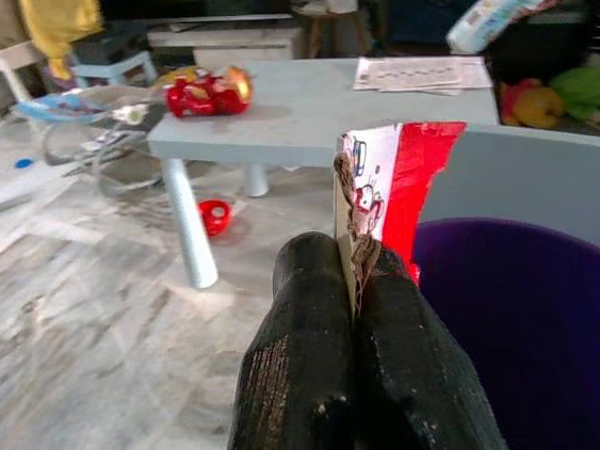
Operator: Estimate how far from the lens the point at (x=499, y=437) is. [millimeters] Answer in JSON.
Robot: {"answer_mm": 57}
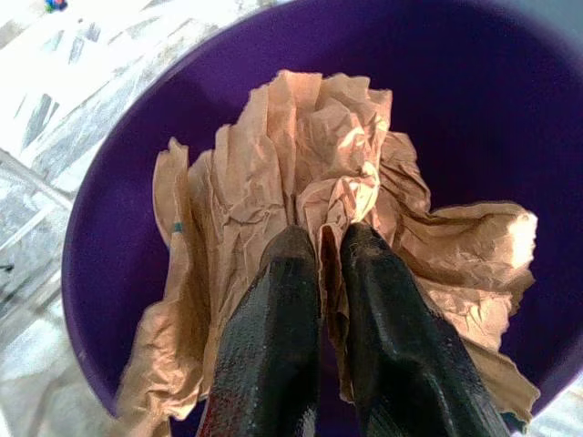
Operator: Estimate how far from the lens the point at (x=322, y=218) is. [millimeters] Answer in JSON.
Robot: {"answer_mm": 101}
